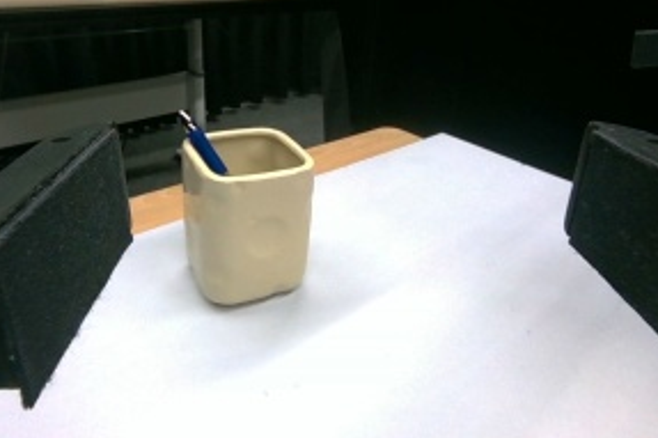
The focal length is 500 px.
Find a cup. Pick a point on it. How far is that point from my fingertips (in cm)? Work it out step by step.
Where the fingertips would meet: at (356, 174), depth ≈ 11.2 cm
Cup: at (248, 214), depth ≈ 32.7 cm
Forward = object depth - fingertip depth = 32.7 - 11.2 = 21.5 cm
Right of the fingertips ≈ -5.1 cm
Down from the fingertips ≈ 3.0 cm
Distance = √(forward² + right² + down²) = √(21.5² + (-5.1)² + 3.0²) = 22.3 cm
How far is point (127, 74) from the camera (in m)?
2.100
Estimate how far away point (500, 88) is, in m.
1.356
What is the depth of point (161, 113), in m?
1.870
